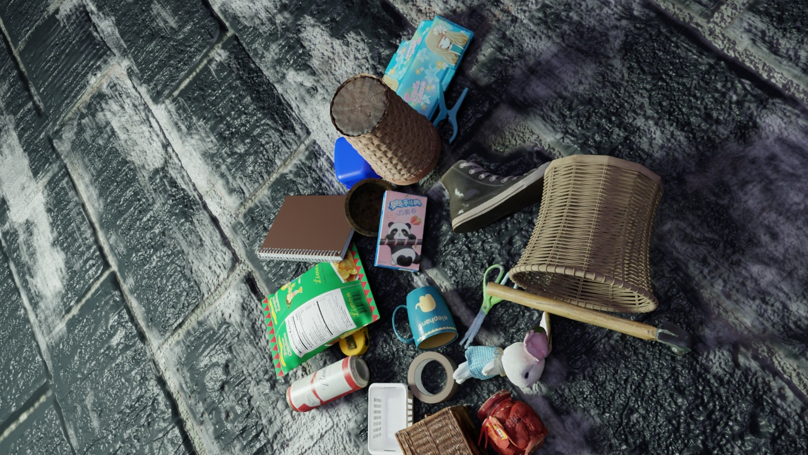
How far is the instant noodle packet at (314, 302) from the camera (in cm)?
119.3
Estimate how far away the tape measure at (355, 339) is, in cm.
118.1
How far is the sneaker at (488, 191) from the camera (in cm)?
109.2
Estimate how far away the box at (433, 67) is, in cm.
124.5
